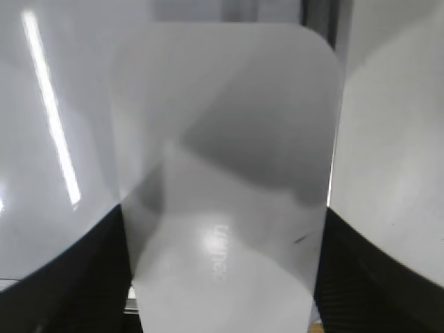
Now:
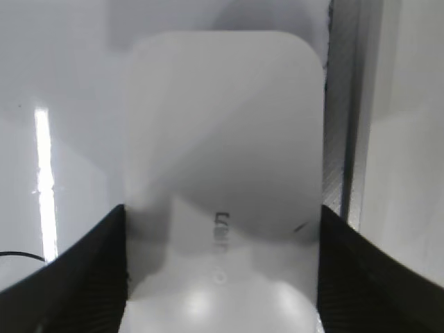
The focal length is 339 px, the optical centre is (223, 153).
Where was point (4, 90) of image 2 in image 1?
out of view
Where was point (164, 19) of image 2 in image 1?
out of view
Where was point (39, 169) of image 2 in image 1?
out of view
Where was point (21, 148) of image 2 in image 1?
out of view
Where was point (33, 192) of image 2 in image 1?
out of view
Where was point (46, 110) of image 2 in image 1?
out of view
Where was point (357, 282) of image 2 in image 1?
on the gripper
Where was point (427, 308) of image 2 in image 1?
on the gripper
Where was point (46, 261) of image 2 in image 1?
out of view
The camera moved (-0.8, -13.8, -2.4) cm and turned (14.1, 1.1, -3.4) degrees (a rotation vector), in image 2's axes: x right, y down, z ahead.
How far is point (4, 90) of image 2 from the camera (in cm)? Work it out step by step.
In image 1: out of view, so can't triangulate
Depth ≈ 14.5 cm
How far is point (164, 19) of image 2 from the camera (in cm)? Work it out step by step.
In image 1: out of view, so can't triangulate
Depth ≈ 13.3 cm
